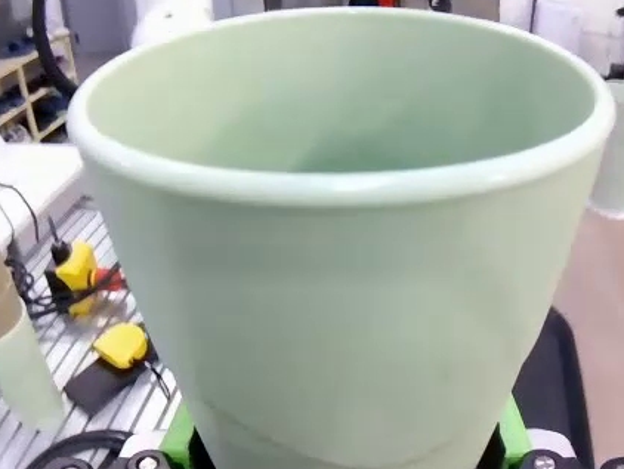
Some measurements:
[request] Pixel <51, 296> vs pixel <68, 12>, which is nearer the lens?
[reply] I'd say pixel <51, 296>.
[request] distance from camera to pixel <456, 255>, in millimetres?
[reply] Pixel <456, 255> sits about 54 millimetres away.
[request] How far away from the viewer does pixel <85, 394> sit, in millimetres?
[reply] 608 millimetres from the camera.
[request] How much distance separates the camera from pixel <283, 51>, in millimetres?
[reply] I'd estimate 107 millimetres.
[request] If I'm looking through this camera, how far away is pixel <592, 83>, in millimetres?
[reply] Its depth is about 69 millimetres.
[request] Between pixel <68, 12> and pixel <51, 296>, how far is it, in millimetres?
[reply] My estimate is 4288 millimetres.
